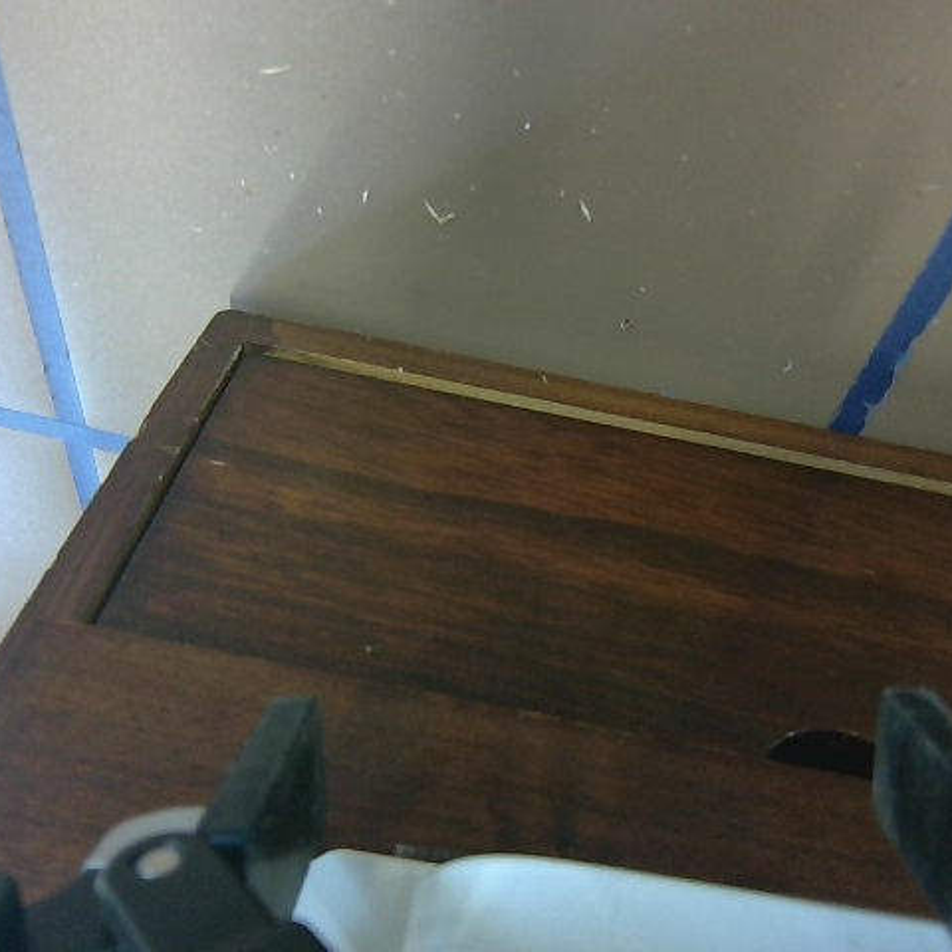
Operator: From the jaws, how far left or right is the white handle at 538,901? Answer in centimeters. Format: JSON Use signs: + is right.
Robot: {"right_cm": -1}
